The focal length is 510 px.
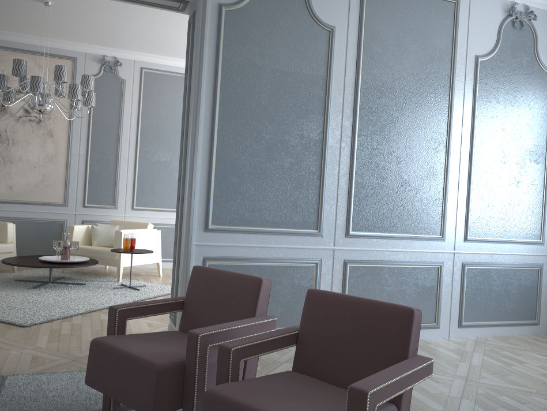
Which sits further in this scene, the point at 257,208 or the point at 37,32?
the point at 37,32

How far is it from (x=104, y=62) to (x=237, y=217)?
13.4 feet

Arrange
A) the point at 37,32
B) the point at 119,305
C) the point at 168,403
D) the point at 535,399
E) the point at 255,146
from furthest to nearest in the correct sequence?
the point at 37,32 > the point at 255,146 > the point at 535,399 > the point at 119,305 > the point at 168,403

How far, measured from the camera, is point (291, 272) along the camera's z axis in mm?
3439

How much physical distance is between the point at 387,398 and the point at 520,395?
5.62 feet

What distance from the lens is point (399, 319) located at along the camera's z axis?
172 cm

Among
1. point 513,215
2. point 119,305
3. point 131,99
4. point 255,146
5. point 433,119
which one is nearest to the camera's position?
point 119,305

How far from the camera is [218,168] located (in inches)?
128

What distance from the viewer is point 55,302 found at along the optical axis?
14.0 ft

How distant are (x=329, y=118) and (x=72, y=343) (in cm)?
221

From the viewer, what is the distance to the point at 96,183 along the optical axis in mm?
6437

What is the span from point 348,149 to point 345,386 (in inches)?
81.5

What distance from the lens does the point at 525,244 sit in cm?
415

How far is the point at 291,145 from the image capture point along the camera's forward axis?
341 centimetres

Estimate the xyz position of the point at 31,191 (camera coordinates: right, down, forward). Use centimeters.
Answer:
(-292, -17, 618)

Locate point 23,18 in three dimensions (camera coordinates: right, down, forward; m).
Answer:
(-2.67, -2.00, 5.46)

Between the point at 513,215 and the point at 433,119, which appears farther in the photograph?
the point at 513,215

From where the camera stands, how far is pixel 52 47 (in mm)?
6214

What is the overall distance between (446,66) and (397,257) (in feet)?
4.85

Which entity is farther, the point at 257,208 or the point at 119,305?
the point at 257,208

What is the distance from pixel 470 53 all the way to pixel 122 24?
3.57 m

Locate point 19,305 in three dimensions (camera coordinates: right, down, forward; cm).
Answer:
(-202, 79, 408)

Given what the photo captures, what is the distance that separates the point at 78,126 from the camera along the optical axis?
6.34m
